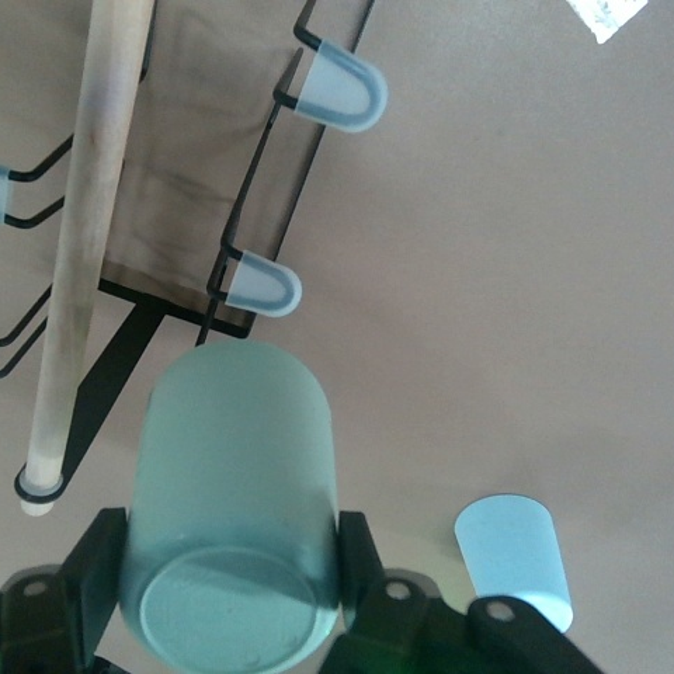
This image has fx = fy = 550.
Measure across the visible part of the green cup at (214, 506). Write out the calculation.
Real size ~ 5.6 cm
Edge pixels: (132, 506), (336, 506)
Size in pixels = 336 - 132 = 204 px
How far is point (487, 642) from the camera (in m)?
0.10
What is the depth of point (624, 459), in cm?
39.6
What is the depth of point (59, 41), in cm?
29.2
